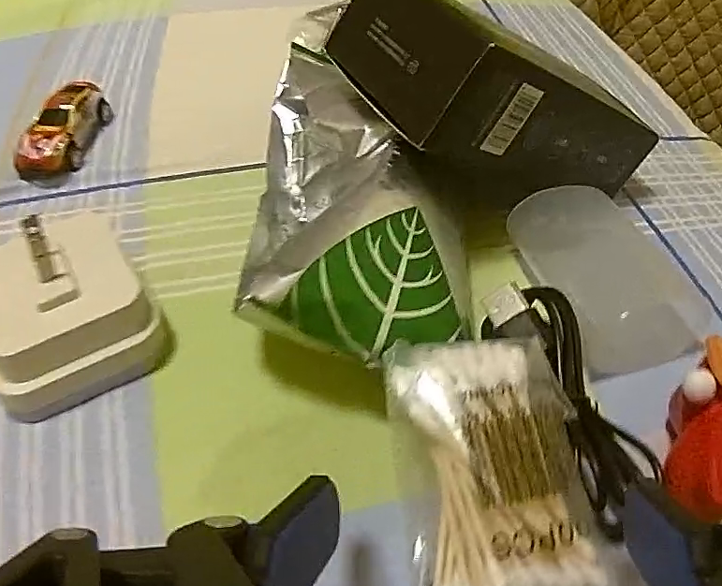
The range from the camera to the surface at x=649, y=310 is 23.0 cm.
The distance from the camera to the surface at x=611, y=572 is 17.3 cm.
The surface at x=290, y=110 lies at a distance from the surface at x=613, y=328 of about 16.5 cm.
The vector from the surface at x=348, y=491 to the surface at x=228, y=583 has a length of 12.2 cm.
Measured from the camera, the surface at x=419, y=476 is 17.8 cm away.
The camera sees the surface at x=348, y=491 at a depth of 20.2 cm.
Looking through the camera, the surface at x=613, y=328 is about 22.9 cm away.
